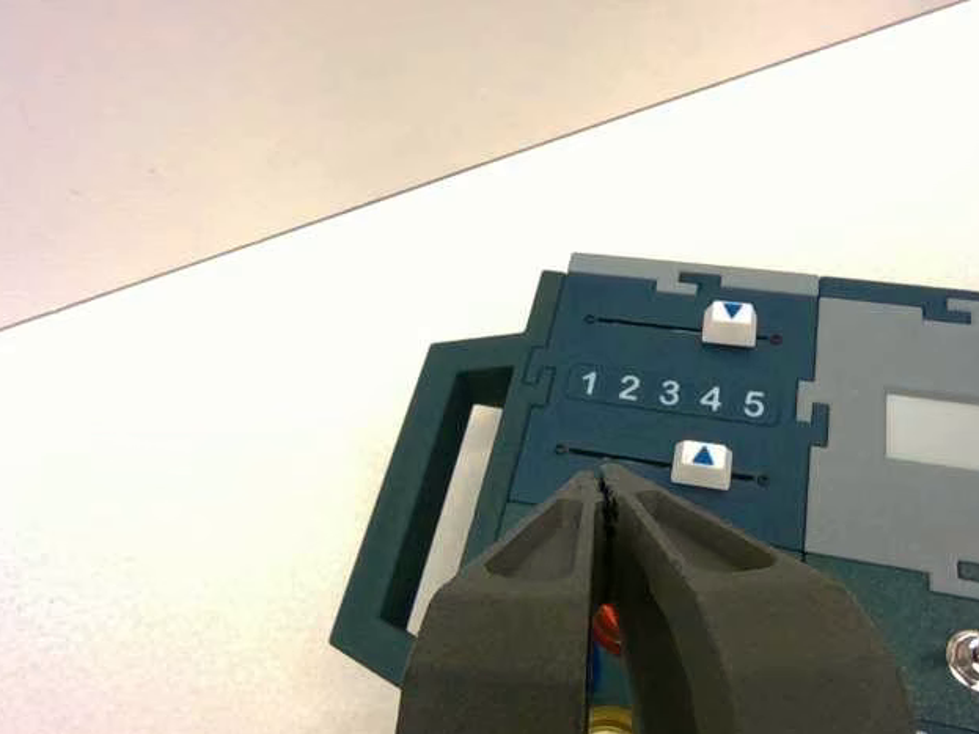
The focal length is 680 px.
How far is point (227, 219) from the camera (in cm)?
41.4
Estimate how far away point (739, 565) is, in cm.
9.2
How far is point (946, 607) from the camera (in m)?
0.204
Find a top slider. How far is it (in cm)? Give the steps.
Location: (729, 322)
Edges: (703, 321), (756, 326)
Span in the image = √((756 − 703)² + (326 − 321)²) = 53 px
Physical span ≈ 1.9 cm
Distance = focal length × physical span ÷ span in the image = 680 × 1.9 ÷ 53 = 24.4 cm
